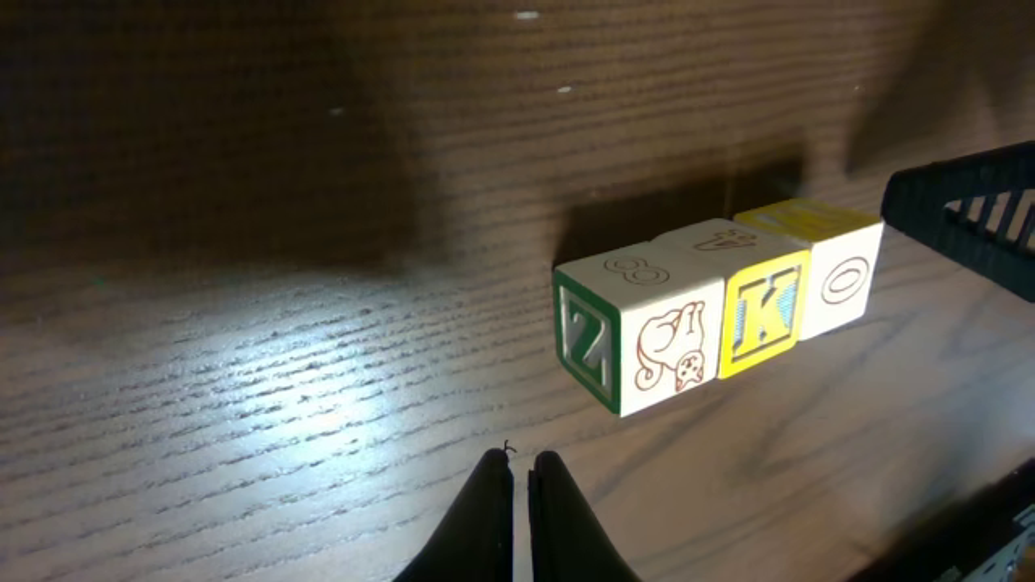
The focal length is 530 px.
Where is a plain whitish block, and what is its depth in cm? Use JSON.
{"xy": [637, 299], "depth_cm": 11.4}
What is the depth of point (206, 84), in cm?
8.8
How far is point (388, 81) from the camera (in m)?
0.101
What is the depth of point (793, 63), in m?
0.146
